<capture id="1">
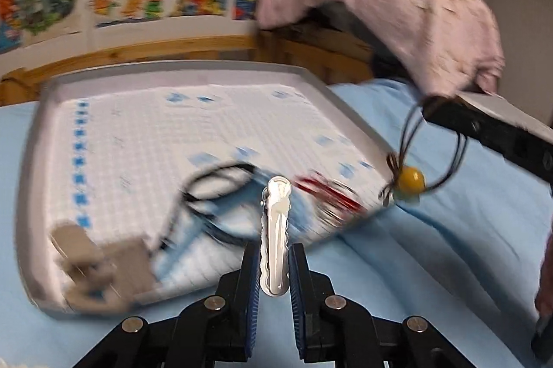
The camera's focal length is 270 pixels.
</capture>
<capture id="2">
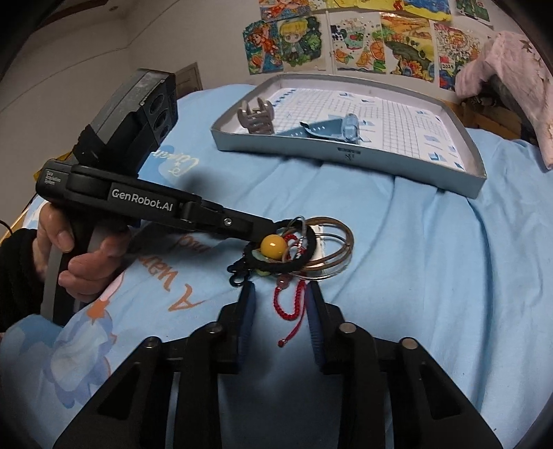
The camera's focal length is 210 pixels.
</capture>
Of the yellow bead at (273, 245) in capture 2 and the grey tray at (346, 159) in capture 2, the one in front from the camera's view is the yellow bead.
